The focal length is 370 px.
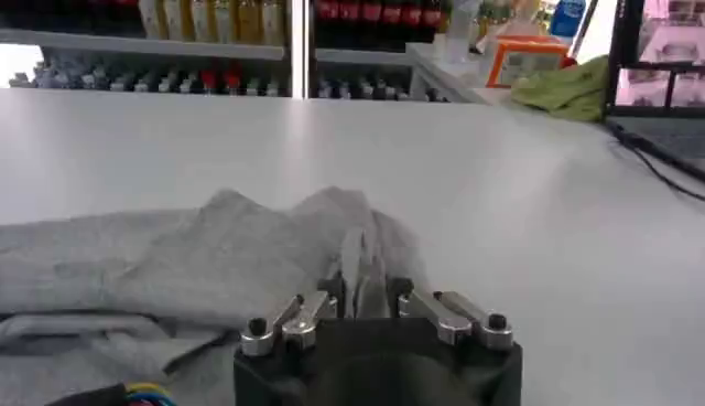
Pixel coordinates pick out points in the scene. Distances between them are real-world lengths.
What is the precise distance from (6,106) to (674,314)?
71.2cm

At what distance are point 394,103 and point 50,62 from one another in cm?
146.0

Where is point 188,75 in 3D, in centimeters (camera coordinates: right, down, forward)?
(-61.5, -49.0, 132.5)

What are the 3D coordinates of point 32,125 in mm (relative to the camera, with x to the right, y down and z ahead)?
(-370, -96, 411)

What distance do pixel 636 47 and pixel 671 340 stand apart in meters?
0.546

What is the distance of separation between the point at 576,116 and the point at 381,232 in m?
0.502

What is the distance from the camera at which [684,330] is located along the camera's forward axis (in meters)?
0.245

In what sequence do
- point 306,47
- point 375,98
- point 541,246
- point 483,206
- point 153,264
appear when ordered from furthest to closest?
point 375,98, point 306,47, point 483,206, point 541,246, point 153,264

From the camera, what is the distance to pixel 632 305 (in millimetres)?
261

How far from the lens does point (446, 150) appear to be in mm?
457

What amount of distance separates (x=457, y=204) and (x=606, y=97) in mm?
428

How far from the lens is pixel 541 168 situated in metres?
0.441

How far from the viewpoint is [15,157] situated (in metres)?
0.351

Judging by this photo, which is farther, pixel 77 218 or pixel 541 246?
pixel 541 246

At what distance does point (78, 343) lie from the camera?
19.3 cm

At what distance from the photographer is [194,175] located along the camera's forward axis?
0.351 m

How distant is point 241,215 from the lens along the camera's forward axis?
0.918 feet

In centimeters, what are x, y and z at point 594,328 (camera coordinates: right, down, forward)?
(15.7, 7.8, 23.9)

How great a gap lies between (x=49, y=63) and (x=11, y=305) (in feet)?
5.238

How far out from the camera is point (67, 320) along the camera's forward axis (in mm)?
195

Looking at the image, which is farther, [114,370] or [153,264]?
[153,264]

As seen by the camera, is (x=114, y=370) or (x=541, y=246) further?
(x=541, y=246)

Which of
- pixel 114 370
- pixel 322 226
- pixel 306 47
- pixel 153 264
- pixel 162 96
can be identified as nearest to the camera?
pixel 114 370
